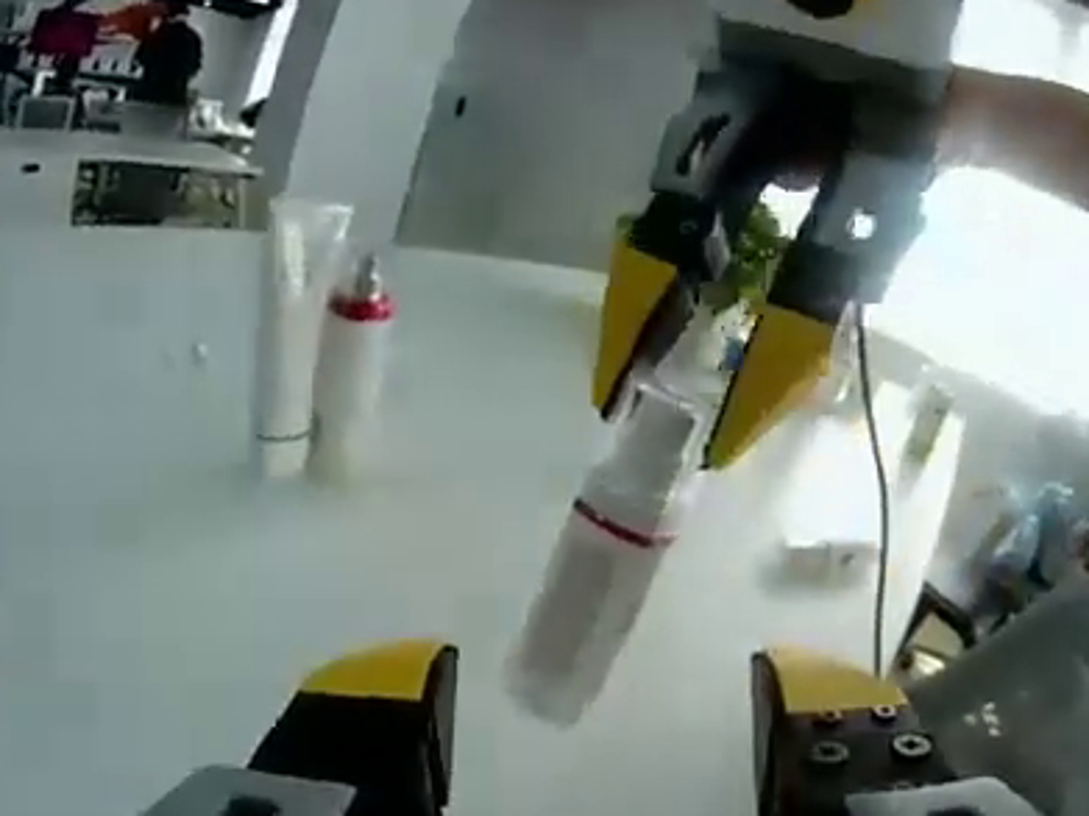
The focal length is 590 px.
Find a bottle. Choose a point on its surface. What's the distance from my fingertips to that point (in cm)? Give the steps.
Where the fingertips would meet: pixel (597, 614), depth ≈ 12.4 cm
Bottle: pixel (628, 513), depth ≈ 16.0 cm
Ahead = object depth - fingertip depth = 16.0 - 12.4 = 3.6 cm
Right of the fingertips ≈ 0.8 cm
Down from the fingertips ≈ -1.6 cm
Distance = sqrt(ahead^2 + right^2 + down^2) = sqrt(3.6^2 + 0.8^2 + (-1.6)^2) = 4.0 cm
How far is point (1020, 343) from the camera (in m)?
1.867
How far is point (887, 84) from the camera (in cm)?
14.8
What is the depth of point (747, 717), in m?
0.299
